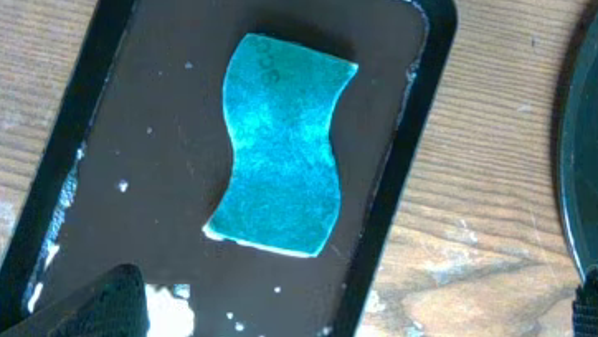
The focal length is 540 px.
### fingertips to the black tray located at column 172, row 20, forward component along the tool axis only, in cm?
23.9 cm

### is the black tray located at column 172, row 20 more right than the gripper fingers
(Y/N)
N

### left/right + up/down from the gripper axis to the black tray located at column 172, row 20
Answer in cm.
left: 11.3 cm, then down: 2.2 cm

